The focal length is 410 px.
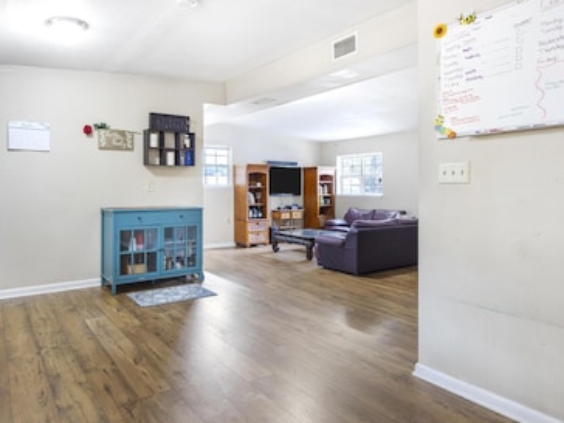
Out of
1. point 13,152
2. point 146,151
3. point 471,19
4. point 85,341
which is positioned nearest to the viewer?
point 471,19

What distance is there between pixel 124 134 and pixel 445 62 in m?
3.45

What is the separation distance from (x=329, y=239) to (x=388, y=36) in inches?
122

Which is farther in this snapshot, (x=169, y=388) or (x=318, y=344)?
(x=318, y=344)

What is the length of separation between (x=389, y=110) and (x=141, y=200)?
4.46m

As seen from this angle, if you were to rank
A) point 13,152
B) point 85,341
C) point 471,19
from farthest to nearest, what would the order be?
point 13,152 > point 85,341 > point 471,19

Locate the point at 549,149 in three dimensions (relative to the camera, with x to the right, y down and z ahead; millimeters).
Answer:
(1181, -288, 1987)

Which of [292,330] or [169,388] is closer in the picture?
[169,388]

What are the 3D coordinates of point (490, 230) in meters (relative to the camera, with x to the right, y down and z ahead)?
(1.02, 0.08, 2.21)

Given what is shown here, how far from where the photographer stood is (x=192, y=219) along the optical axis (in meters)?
4.65

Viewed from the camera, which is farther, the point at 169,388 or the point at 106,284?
the point at 106,284

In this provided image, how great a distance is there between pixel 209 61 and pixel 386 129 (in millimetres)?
5207

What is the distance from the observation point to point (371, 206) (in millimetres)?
9278

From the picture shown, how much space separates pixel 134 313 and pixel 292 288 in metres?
1.80

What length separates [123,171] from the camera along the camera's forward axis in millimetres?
4528

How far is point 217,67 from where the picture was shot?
437 cm

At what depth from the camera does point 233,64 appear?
4279 millimetres

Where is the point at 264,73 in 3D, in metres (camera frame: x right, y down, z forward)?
(-0.21, -1.52, 4.42)

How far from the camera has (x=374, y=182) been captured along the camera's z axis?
9260 mm

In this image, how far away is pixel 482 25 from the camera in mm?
2137

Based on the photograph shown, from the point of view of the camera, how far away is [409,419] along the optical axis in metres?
2.17

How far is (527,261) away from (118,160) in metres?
3.92

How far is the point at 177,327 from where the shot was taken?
327 centimetres
